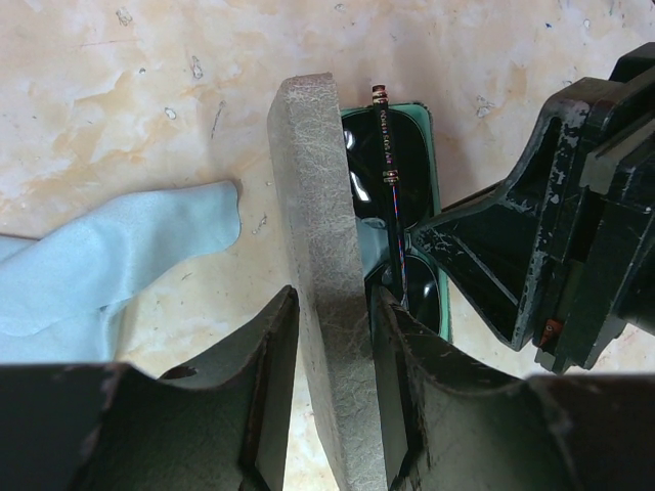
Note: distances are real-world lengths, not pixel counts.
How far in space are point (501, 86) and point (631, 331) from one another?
0.184 metres

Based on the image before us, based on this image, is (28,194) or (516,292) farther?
(28,194)

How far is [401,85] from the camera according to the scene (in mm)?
214

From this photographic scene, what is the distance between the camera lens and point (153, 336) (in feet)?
0.665

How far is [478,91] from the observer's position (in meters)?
0.223

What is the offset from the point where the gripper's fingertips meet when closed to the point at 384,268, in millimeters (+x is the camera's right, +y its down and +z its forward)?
(25, -8, 50)

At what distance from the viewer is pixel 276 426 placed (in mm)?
95

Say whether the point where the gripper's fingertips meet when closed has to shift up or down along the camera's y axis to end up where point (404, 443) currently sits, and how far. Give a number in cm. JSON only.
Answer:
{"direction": "down", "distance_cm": 1.7}

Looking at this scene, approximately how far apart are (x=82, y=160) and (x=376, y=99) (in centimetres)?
14.0

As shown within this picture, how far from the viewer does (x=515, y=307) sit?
160 mm

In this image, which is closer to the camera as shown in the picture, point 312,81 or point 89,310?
point 312,81

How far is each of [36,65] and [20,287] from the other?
0.332 ft

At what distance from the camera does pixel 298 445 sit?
22.6 cm

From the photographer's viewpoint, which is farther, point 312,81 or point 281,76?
point 281,76

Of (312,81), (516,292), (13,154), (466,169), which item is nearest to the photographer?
(312,81)

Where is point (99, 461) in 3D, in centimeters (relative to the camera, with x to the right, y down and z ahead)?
(-1.9, 1.7, 3.1)

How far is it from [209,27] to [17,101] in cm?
9.3

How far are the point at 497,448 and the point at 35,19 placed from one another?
23.7cm

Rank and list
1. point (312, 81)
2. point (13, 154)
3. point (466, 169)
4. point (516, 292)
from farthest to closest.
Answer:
1. point (466, 169)
2. point (13, 154)
3. point (516, 292)
4. point (312, 81)

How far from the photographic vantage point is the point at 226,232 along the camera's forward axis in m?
0.202

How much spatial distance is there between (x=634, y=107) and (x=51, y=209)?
22.7 cm

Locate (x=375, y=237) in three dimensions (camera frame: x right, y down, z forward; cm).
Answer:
(2.1, -0.4, 19.8)

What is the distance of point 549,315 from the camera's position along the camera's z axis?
0.142m

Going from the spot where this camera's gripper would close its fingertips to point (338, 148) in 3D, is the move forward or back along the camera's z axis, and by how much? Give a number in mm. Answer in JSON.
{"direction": "back", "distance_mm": 21}

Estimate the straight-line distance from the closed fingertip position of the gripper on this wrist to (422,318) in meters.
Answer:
0.073

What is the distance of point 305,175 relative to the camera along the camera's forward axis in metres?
0.127

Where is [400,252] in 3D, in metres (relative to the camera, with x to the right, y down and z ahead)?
(0.033, 0.003, 0.193)
